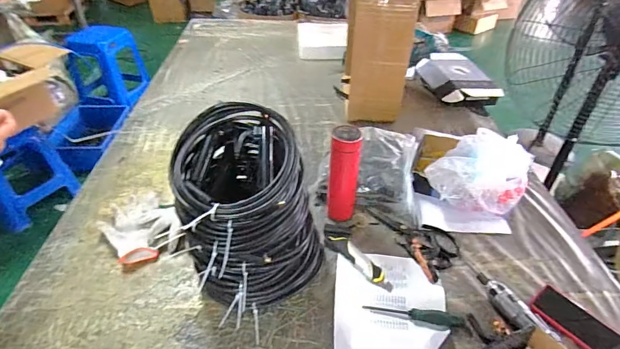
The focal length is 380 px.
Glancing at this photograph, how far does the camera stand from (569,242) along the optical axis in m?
0.856

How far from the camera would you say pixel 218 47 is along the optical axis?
170.5cm

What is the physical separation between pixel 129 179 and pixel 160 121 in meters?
0.302

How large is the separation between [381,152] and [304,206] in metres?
0.314

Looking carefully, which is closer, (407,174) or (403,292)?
(403,292)

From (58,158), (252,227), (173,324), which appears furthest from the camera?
(58,158)

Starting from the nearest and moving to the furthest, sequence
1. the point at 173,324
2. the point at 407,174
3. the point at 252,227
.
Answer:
the point at 252,227
the point at 173,324
the point at 407,174

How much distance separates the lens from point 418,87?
1446 mm

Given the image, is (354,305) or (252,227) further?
(354,305)

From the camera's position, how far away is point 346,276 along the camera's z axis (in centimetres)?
78.1

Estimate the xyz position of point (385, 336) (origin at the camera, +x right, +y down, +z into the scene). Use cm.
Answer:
(13.2, 28.5, 66.6)

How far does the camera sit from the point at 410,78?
1479 mm

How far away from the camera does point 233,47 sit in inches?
67.58

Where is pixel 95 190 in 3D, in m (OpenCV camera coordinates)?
(-0.544, 0.041, 0.959)

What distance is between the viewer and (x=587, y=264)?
2.667ft

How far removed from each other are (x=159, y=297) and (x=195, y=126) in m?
0.346

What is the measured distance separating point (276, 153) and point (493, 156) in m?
0.507

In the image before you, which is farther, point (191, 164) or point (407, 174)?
point (407, 174)

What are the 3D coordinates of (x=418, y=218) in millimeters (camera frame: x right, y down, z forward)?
(256, 105, 895)

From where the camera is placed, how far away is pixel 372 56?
106.1cm

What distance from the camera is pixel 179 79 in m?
1.435

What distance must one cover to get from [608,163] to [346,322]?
2.110 meters

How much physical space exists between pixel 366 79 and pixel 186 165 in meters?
0.644
